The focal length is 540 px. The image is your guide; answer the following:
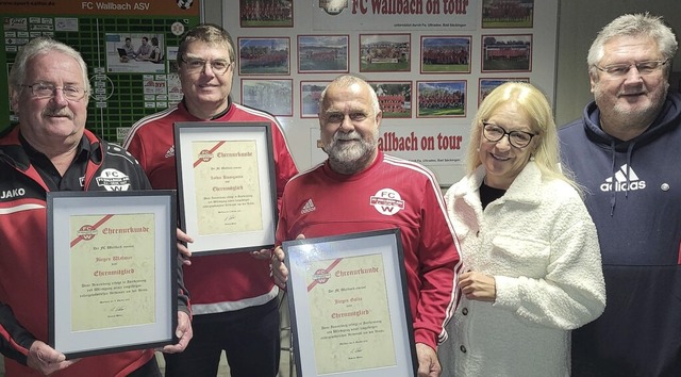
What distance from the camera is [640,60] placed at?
1.83 m

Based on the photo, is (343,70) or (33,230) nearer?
(33,230)

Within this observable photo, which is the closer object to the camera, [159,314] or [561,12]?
[159,314]

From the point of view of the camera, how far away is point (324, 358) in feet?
5.25

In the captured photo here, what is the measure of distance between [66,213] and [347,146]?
86 centimetres

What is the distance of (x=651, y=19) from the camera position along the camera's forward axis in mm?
1878

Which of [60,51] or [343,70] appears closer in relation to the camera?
[60,51]

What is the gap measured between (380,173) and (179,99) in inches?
81.1

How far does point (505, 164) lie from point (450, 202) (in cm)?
27

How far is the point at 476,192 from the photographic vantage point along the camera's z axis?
1817 millimetres

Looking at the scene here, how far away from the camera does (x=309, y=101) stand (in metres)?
3.48

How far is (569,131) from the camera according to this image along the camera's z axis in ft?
6.72

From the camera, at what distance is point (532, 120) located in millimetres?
1700

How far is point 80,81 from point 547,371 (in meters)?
1.70

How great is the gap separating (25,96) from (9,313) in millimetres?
636

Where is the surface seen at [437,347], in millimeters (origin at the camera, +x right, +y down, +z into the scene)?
(342, 559, 1899)

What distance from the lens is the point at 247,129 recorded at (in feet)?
6.64

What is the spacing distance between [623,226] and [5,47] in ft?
11.6

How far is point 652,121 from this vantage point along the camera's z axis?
191cm

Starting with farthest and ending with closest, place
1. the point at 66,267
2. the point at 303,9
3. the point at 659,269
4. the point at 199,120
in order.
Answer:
the point at 303,9 > the point at 199,120 > the point at 659,269 > the point at 66,267

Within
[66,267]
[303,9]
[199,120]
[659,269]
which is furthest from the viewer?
[303,9]

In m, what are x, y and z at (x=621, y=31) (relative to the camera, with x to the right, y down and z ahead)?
(0.97, -0.54, 1.87)

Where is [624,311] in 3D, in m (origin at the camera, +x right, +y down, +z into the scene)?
(0.97, 0.42, 1.85)
